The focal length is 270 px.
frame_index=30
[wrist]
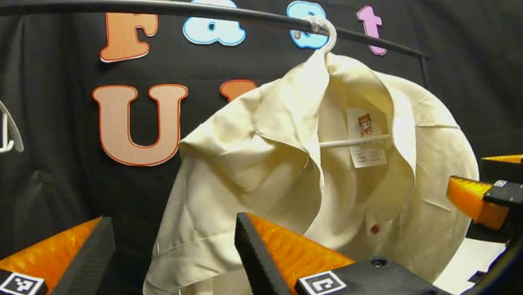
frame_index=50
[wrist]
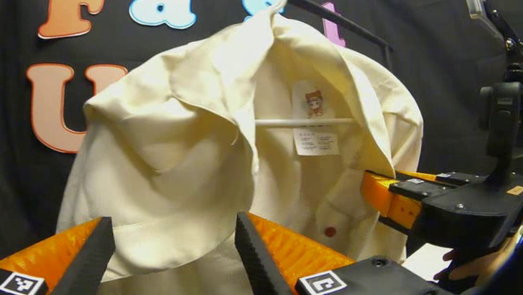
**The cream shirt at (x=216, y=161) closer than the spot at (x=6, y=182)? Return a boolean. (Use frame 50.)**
true

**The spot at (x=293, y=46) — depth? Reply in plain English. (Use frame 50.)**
Close to 24.9 centimetres.

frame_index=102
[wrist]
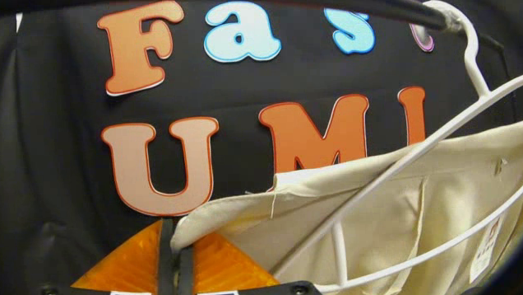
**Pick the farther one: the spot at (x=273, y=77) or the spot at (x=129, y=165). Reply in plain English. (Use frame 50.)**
The spot at (x=273, y=77) is deeper.

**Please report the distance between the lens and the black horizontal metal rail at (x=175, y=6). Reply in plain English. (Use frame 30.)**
I'd estimate 21.8 centimetres.

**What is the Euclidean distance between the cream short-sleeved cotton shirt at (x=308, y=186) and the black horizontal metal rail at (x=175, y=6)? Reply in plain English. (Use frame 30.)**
My estimate is 26.6 centimetres.

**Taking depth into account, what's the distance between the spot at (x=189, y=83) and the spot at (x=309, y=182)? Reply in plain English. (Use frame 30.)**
That's roughly 61.4 centimetres.

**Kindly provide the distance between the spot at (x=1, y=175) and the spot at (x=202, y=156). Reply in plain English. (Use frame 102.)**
roughly 53.4 centimetres

